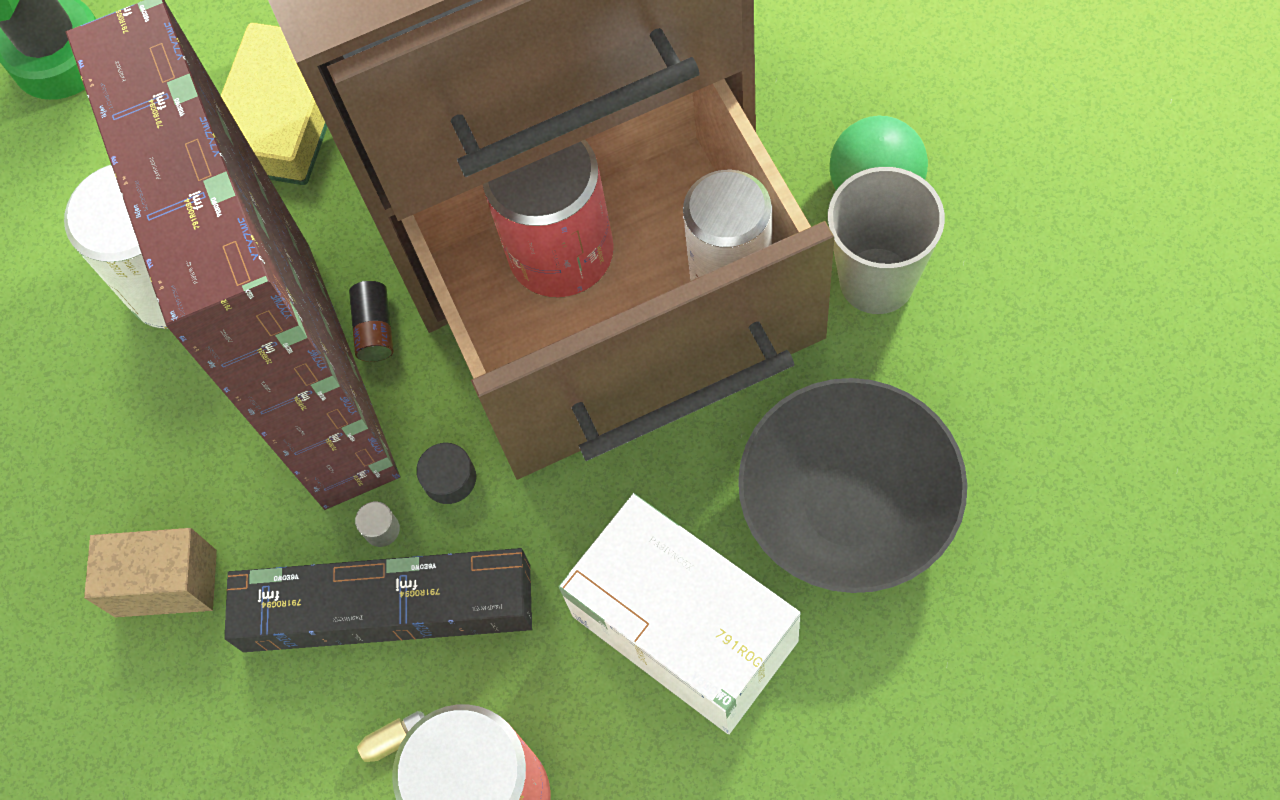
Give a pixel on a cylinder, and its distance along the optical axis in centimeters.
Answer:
(377, 524), 97.9 centimeters

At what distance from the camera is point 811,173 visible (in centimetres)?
108.0

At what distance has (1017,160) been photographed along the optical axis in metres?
1.07

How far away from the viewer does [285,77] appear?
1.10 m

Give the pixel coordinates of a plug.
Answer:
(387, 738)

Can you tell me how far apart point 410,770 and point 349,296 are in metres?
0.36

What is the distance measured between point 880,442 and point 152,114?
0.49 m

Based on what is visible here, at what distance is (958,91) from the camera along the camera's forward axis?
109.6cm

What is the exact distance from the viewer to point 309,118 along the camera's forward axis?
1.09 meters

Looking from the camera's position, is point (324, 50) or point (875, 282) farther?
point (875, 282)

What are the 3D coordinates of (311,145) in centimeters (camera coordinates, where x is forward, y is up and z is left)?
(110.3, 18.5, 23.9)

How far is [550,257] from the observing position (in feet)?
3.23

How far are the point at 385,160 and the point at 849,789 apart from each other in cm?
46.0

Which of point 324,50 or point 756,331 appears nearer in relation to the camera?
point 324,50

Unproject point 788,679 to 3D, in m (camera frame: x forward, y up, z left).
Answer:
(0.944, -0.174, -0.092)

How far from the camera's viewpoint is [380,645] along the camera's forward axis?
973 millimetres

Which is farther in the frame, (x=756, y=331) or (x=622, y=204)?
(x=622, y=204)

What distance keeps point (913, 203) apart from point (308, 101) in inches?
17.24

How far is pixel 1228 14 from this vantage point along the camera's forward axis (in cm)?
110.3
